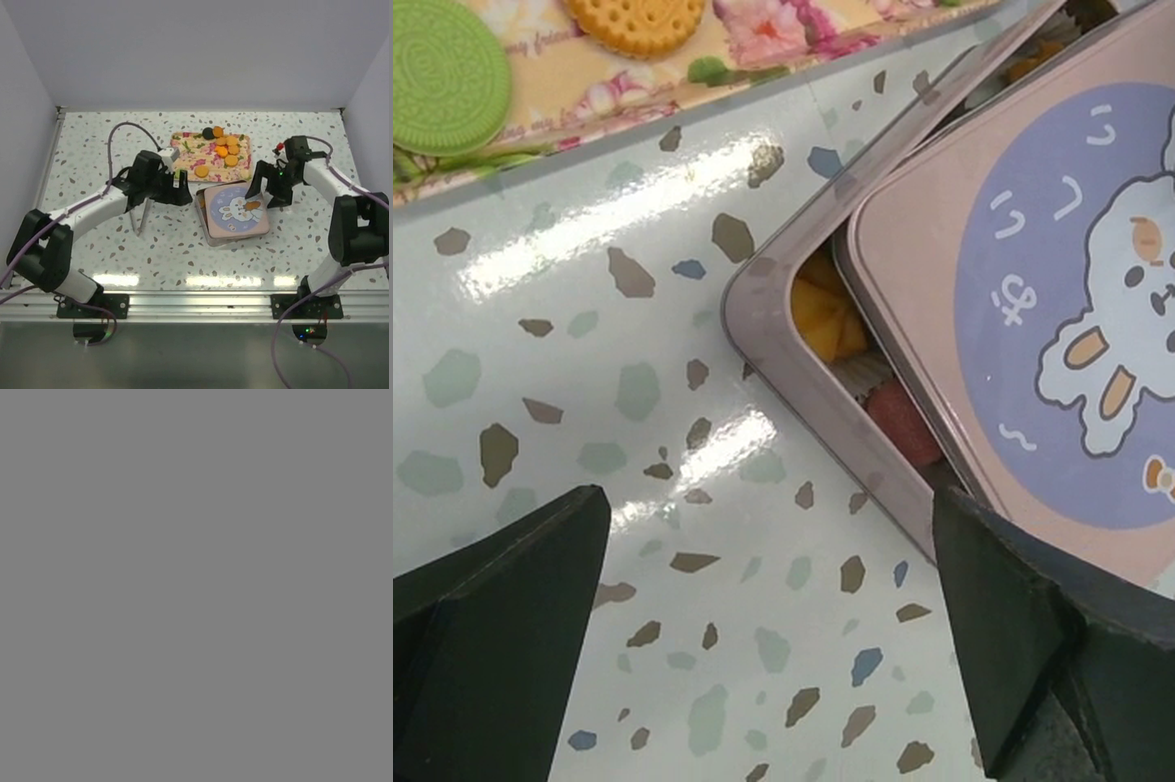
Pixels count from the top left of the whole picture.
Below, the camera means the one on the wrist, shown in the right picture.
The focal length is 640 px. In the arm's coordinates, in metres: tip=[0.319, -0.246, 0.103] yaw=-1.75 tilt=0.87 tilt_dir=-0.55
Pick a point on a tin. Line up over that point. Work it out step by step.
Tin: pixel (907, 342)
Spot straight below the gripper: (680, 451)
Error right in the picture ≈ 0.057 m
Error up in the picture ≈ 0.038 m
Picture right, in the arm's axes = (cos(yaw), sin(yaw)) = (cos(-1.75), sin(-1.75)) = (-0.178, -0.984)
Picture up, in the arm's axes = (-sin(yaw), cos(yaw)) = (0.984, -0.178)
Move = error right × picture right + error up × picture up = 0.057 × (-0.178, -0.984) + 0.038 × (0.984, -0.178) = (0.027, -0.063) m
Target = tip + move = (0.319, -0.246) + (0.027, -0.063) = (0.346, -0.309) m
Distance to move = √(0.027² + (-0.063)²) = 0.069 m
Lined up to begin with (within 0.02 m)? 0.069 ≥ 0.02, so no
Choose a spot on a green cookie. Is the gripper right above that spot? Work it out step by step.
Green cookie: pixel (422, 74)
Spot straight below the gripper: (680, 451)
Error right in the picture ≈ -0.077 m
Error up in the picture ≈ 0.114 m
Picture right, in the arm's axes = (cos(yaw), sin(yaw)) = (cos(-1.75), sin(-1.75)) = (-0.178, -0.984)
Picture up, in the arm's axes = (-sin(yaw), cos(yaw)) = (0.984, -0.178)
Move = error right × picture right + error up × picture up = -0.077 × (-0.178, -0.984) + 0.114 × (0.984, -0.178) = (0.126, 0.055) m
Target = tip + move = (0.319, -0.246) + (0.126, 0.055) = (0.445, -0.191) m
Distance to move = √(0.126² + 0.055²) = 0.137 m
Lined up (within 0.02 m)? 0.137 ≥ 0.02, so no
